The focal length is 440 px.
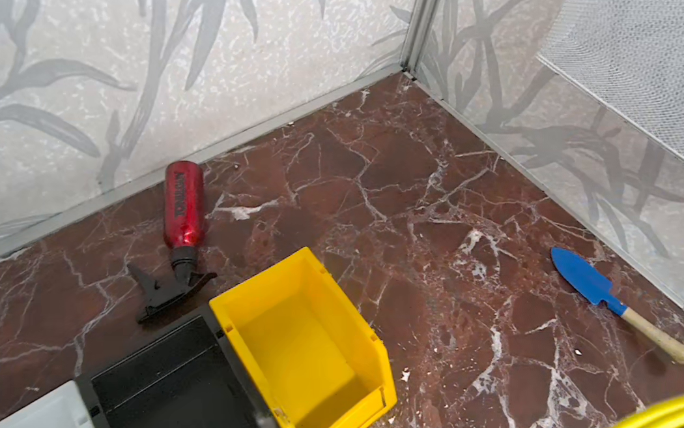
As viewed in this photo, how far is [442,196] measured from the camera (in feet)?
2.26

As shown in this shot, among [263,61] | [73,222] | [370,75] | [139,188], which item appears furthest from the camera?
[370,75]

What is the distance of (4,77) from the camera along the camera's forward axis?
0.45m

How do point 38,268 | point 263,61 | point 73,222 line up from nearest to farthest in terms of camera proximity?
1. point 38,268
2. point 73,222
3. point 263,61

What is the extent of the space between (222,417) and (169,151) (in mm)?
361

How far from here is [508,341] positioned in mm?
562

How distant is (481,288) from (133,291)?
44.1cm

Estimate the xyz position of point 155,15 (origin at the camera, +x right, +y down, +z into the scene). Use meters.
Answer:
(-0.213, -0.213, 0.511)

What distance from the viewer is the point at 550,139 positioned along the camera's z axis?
763 mm

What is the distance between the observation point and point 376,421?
48.3cm

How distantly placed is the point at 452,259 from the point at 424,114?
290mm

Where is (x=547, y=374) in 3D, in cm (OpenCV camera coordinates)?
(26.0, 18.9, 54.4)

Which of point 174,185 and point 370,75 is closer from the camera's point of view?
point 174,185

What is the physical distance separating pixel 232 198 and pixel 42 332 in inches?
9.99

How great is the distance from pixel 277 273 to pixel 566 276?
427 mm

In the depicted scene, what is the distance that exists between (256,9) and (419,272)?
1.319 feet

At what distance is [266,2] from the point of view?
1.971 ft

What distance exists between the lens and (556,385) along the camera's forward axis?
1.765ft

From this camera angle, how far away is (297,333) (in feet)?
1.71

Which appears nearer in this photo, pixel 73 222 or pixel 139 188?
pixel 73 222

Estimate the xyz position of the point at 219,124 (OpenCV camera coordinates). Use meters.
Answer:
(-0.187, -0.129, 0.685)

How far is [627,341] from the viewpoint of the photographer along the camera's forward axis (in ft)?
1.94

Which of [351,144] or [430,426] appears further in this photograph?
[351,144]
